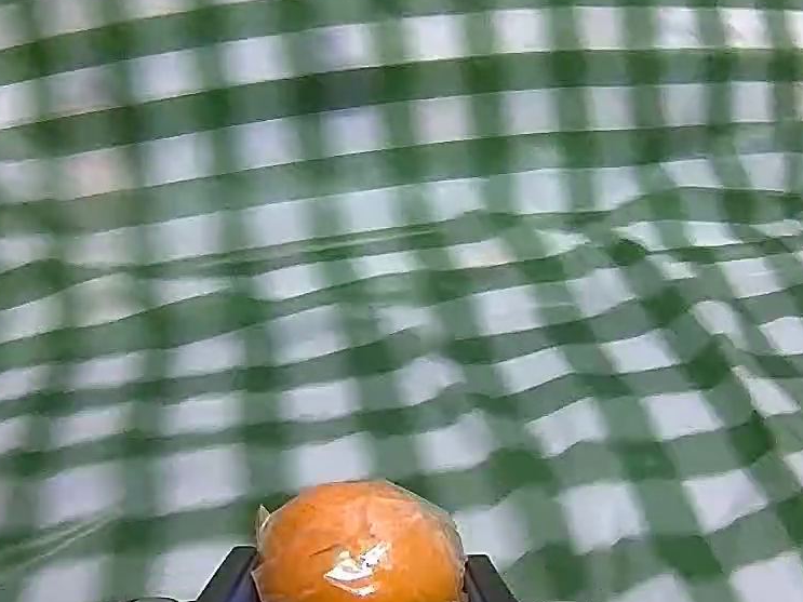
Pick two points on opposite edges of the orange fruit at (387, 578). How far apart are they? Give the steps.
True size: about 3.2 cm
Edge pixels: (256, 578), (462, 578)
Apparent size = 462 - 256 = 206 px
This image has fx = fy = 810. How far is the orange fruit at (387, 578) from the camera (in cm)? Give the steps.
Distance = focal length * true size / apparent size = 810 * 3.2 / 206 = 12.6 cm
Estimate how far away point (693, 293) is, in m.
0.44
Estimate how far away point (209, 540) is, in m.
0.32
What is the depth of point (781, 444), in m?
0.33
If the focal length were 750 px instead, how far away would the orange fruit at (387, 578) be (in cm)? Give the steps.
Distance = focal length * true size / apparent size = 750 * 3.2 / 206 = 11.7 cm
